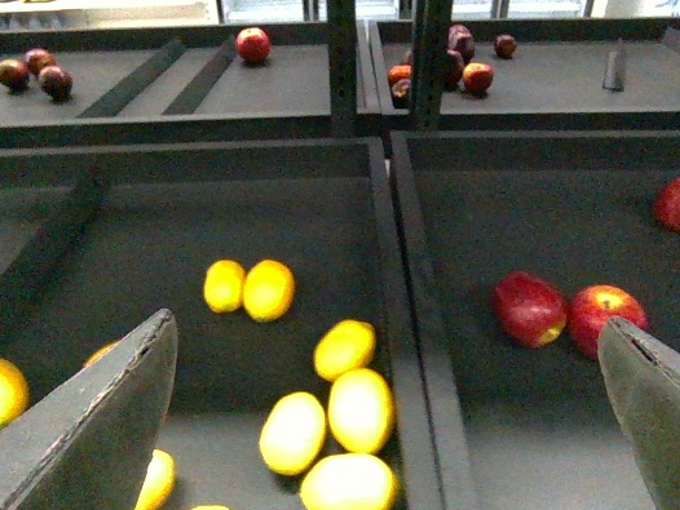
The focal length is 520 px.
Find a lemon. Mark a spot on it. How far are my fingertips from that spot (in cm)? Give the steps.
Where the fingertips would meet: pixel (386, 332), depth ≈ 10.0 cm
Lemon: pixel (291, 430), depth ≈ 48.5 cm
Ahead = object depth − fingertip depth = 48.5 − 10.0 = 38.5 cm
Right of the fingertips ≈ -5.9 cm
Down from the fingertips ≈ 18.0 cm
Total distance = √(ahead² + right² + down²) = √(38.5² + (-5.9)² + 18.0²) = 42.9 cm
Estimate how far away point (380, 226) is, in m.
0.69
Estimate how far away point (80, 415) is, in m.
0.07
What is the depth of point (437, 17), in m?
0.83
